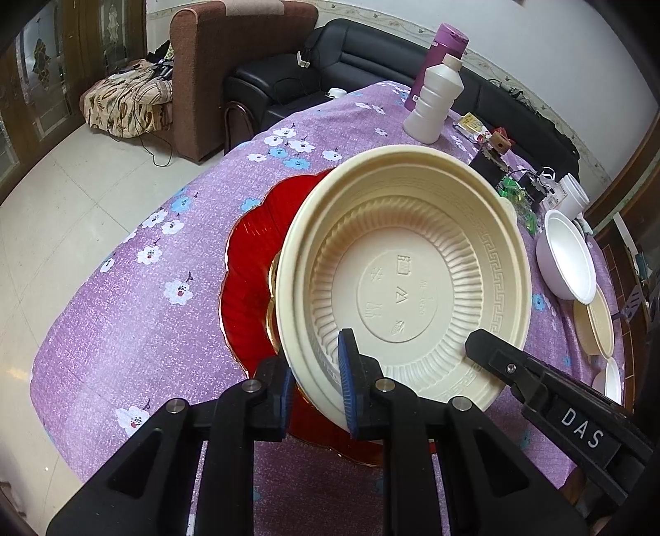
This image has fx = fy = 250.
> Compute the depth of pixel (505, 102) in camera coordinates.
Approximately 878 millimeters
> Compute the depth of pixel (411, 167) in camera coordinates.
Approximately 116 millimeters
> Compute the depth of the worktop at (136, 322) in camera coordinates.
Approximately 138 millimeters
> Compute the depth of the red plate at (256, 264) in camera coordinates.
Approximately 141 millimeters
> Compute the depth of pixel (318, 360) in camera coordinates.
Approximately 96 millimeters
